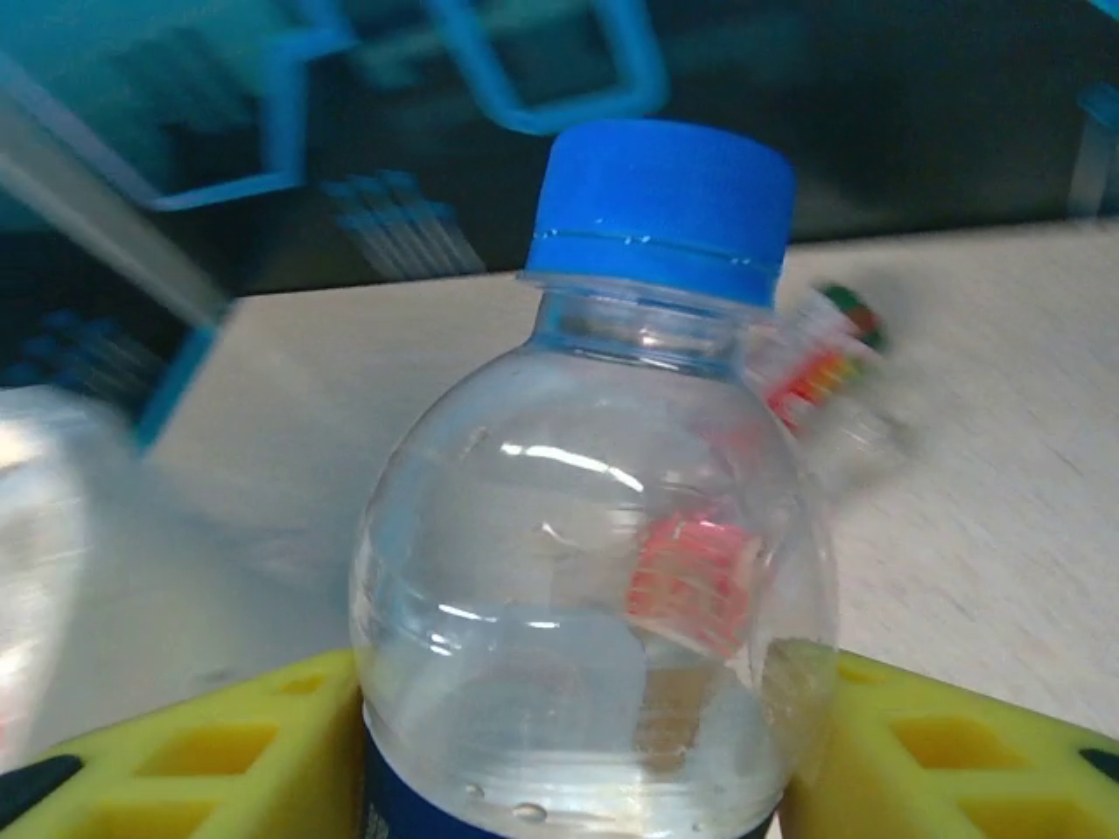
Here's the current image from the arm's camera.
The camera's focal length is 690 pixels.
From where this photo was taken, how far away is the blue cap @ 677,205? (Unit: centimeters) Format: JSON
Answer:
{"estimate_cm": 7.3}
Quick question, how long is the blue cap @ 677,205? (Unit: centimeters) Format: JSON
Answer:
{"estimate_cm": 2.9}
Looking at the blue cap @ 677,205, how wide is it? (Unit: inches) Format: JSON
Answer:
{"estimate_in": 0.7}
